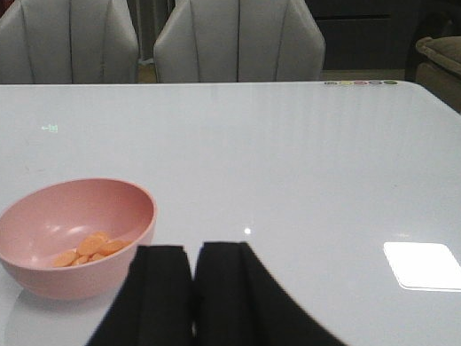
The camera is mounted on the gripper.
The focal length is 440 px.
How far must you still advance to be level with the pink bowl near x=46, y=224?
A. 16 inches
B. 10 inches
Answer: B.
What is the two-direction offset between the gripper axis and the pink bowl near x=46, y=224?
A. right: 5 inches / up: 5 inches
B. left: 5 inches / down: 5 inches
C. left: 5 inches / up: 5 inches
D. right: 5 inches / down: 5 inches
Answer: B.
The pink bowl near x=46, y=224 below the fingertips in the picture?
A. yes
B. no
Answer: B.
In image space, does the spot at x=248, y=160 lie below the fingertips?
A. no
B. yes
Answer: A.
